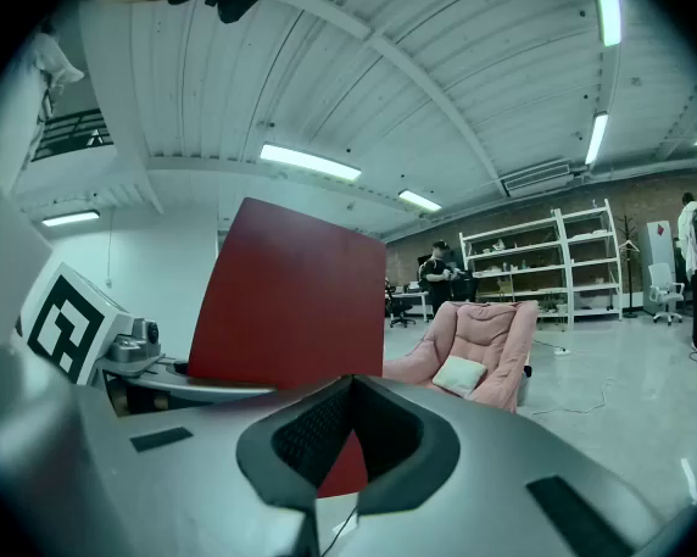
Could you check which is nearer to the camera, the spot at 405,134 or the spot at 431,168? spot at 405,134
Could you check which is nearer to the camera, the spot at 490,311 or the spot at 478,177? spot at 490,311
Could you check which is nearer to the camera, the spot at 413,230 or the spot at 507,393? spot at 507,393
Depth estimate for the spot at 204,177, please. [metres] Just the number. 2.18
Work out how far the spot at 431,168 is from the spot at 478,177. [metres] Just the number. 1.03
